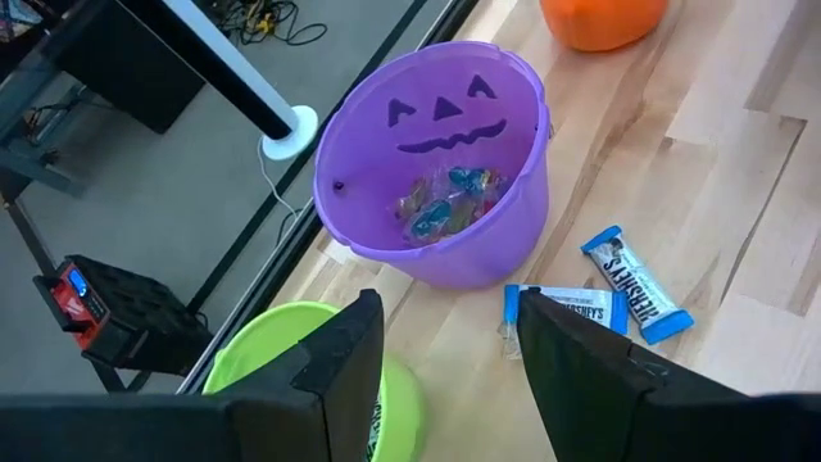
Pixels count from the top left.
With depth held fixed, what translation aligns the gripper with the green bucket located at (289, 321)? Round it.

left by 10cm, down by 11cm

From the tips of the fingers, how far is it to the purple bucket located at (445, 111)? Round it.

about 30cm

Would the hand remain short of the green bucket located at (289, 321) following a 40cm forward move along its axis?

nope

